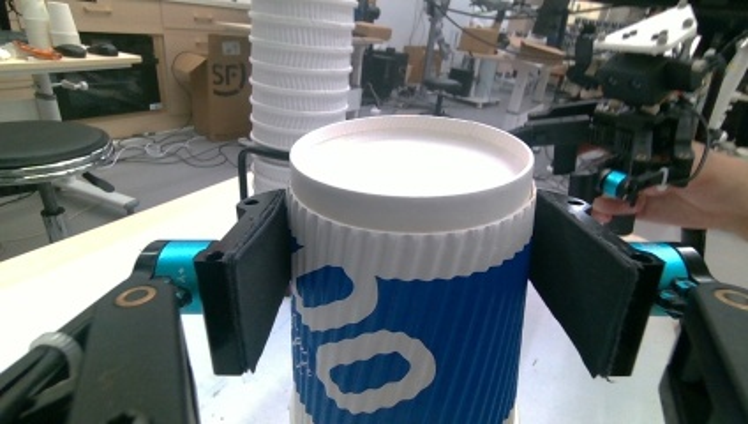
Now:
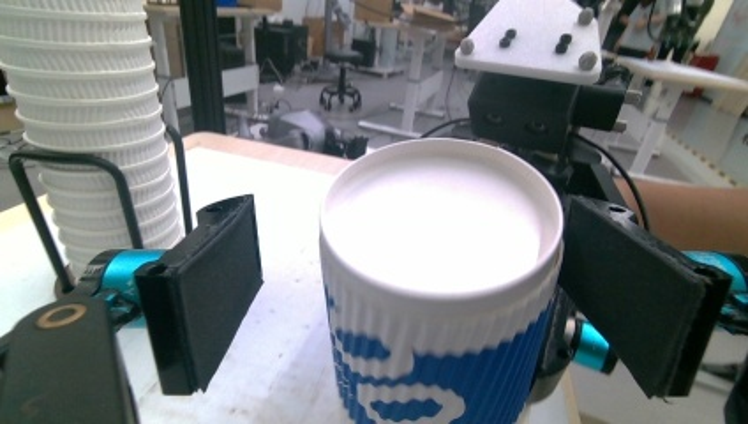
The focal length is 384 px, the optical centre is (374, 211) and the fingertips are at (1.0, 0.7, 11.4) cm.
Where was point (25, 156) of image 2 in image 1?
[250, 151]
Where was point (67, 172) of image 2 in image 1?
[277, 166]
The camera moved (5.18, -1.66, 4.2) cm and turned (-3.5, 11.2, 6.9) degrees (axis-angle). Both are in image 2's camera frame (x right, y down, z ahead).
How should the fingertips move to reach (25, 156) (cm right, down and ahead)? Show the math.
Match in image 1: (250, 151)
Lens distortion: small
Corrected for the turn = (250, 151) rotated by (3.5, -11.2, -6.9) degrees = (150, 142)
Shift in x = 150 − 25 = 125 px
Pixels from centre = 150 − 374 = -224 px
Depth = (focal length × move right − pixels from centre × move ahead) / shift = (384 × 5.18 − (-224) × 4.2) / 125 = (1989.12 − (-940.8)) / 125 = 2929.92 / 125 = 23.4 cm
Right of the camera ≈ -21.5 cm
Down from the camera ≈ -3.4 cm
Offset = (right, down, depth) − fingertips = (-21.5, -3.4, 23.4) − (1.0, 0.7, 11.4) = (-22.5, -4.1, 12.0) cm
Would closing now pinch that exact spot? no
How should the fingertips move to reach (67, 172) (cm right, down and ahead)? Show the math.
Match in image 1: (277, 166)
Lens distortion: small
Corrected for the turn = (277, 166) rotated by (3.5, -11.2, -6.9) degrees = (184, 156)
Shift in x = 184 − 67 = 117 px
Pixels from centre = 184 − 374 = -190 px
Depth = (focal length × move right − pixels from centre × move ahead) / shift = (384 × 5.18 − (-190) × 4.2) / 117 = (1989.12 − (-798)) / 117 = 2787.12 / 117 = 23.8 cm
Right of the camera ≈ -19.2 cm
Down from the camera ≈ -2.5 cm
Offset = (right, down, depth) − fingertips = (-19.2, -2.5, 23.8) − (1.0, 0.7, 11.4) = (-20.2, -3.2, 12.4) cm
Would closing now pinch that exact spot? no
